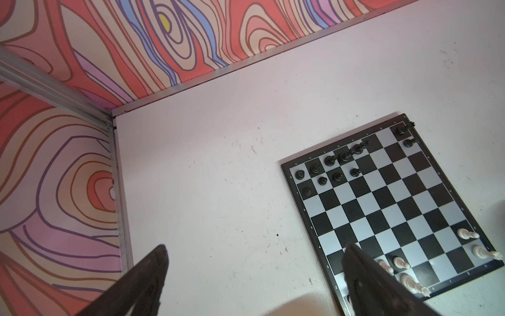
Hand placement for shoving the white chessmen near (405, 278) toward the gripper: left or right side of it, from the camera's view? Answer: right
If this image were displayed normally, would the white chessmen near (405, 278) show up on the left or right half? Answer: right
